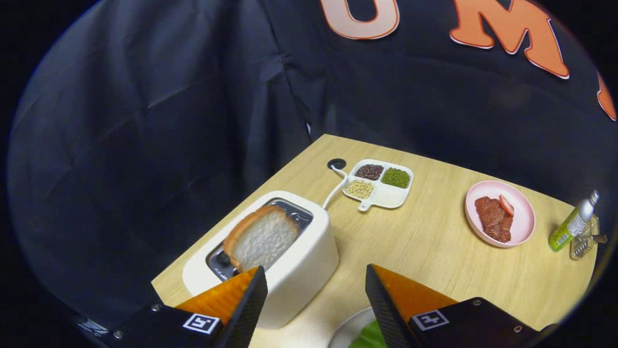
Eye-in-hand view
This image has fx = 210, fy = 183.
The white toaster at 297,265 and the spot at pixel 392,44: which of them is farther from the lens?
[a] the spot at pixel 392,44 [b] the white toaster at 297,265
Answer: a
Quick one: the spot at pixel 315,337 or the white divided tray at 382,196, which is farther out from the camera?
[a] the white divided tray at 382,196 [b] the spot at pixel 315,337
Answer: a
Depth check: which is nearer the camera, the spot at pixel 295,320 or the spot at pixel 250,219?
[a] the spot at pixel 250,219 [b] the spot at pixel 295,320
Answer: a
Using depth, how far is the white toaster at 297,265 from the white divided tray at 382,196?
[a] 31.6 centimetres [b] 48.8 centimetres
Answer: a
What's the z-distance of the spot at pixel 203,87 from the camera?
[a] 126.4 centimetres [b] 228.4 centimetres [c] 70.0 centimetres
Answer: c
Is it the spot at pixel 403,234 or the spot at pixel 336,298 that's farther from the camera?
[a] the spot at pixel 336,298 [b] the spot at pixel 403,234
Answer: b
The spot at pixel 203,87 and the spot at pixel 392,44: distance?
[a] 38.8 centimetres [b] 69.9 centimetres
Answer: b
